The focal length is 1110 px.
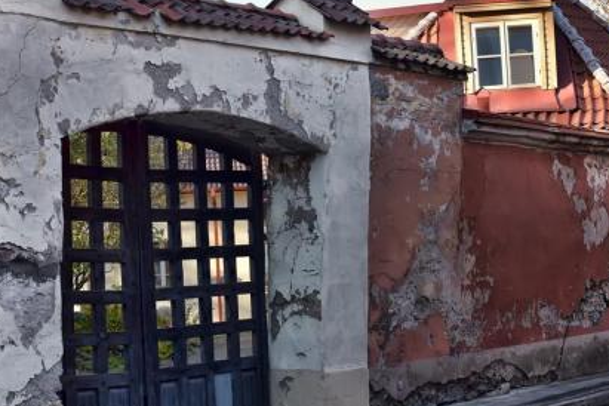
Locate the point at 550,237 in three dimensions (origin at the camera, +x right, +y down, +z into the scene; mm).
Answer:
(2649, 375, 11920)

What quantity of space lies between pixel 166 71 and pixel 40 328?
2.05m

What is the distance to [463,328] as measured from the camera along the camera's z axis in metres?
10.5

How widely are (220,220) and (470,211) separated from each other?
112 inches

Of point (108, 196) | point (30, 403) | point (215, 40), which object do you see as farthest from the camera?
point (108, 196)

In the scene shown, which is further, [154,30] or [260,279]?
[260,279]

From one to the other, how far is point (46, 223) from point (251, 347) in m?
2.74

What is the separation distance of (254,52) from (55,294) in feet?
8.32

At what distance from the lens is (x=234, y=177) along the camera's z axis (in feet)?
30.1

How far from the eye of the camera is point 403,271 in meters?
9.85

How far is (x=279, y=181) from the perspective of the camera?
30.4ft

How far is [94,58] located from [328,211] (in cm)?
247

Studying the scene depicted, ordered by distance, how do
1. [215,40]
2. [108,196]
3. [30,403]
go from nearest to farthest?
[30,403]
[215,40]
[108,196]

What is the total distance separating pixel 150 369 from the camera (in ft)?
27.5

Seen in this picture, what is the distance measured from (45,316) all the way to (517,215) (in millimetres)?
5830

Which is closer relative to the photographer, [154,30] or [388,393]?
[154,30]

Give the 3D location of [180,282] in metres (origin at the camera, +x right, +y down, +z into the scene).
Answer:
(-0.97, 0.62, 8.65)

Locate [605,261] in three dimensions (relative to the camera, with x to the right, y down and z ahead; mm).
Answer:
(3509, 683, 12900)

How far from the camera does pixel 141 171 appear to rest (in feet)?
27.7

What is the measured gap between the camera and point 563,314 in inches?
474

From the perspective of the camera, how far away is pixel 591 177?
41.7 feet

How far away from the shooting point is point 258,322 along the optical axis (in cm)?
933

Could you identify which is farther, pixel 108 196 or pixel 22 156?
pixel 108 196
